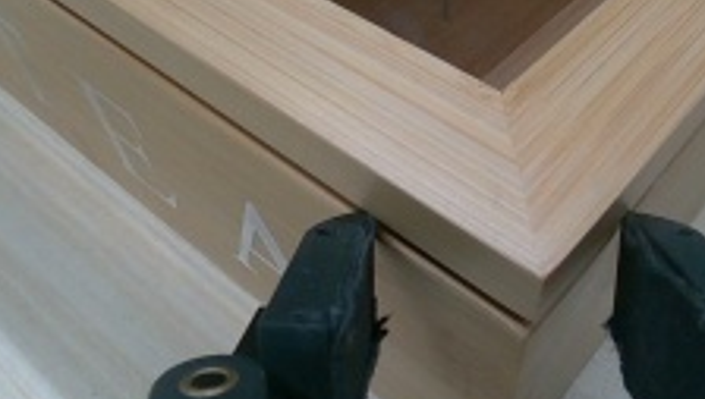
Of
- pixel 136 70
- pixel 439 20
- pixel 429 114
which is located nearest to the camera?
pixel 429 114

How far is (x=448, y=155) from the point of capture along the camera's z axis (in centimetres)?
8.6

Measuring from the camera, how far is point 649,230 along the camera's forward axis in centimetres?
8.3

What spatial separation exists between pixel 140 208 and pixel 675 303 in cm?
16.9

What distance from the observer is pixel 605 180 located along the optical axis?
0.272 ft

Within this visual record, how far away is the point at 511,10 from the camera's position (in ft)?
0.699

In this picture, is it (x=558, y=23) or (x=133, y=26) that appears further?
(x=558, y=23)

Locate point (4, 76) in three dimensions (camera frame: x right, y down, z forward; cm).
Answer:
(-10.9, -3.9, 23.4)

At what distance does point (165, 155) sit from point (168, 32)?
6.1 centimetres

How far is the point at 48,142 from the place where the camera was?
9.08 inches

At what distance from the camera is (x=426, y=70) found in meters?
0.096

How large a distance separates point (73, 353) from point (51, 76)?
73mm

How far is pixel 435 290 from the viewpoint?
9.3cm

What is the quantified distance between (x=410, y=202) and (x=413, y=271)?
0.044ft

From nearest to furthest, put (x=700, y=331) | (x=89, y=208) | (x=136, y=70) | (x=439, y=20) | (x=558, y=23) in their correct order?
(x=700, y=331)
(x=136, y=70)
(x=439, y=20)
(x=89, y=208)
(x=558, y=23)

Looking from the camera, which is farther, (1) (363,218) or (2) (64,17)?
(2) (64,17)

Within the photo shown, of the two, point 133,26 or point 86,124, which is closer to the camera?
point 133,26

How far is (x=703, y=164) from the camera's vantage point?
140 millimetres

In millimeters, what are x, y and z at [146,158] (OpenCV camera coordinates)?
(-50, -10, 176)

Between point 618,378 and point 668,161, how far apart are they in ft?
0.280

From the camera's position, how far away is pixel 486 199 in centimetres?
8.2

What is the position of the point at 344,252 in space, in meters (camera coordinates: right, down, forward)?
(-0.001, 0.007, 0.083)
